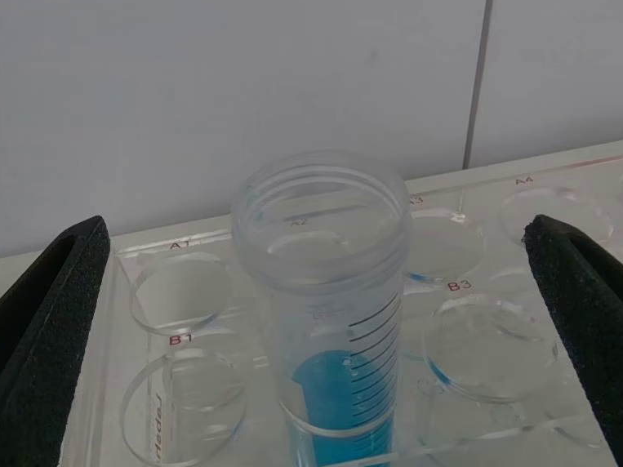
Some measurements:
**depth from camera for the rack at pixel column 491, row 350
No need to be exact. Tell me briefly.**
About 203 mm from the camera.

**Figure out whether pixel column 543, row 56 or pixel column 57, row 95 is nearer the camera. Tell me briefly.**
Pixel column 57, row 95 sits closer.

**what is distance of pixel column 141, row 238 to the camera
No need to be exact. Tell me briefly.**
Roughly 285 mm from the viewpoint.

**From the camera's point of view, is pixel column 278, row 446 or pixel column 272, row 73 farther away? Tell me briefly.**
Pixel column 272, row 73 is further.

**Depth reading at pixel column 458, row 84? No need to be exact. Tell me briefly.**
Approximately 278 mm.

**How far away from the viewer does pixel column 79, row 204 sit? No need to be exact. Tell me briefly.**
It's roughly 274 mm from the lens.

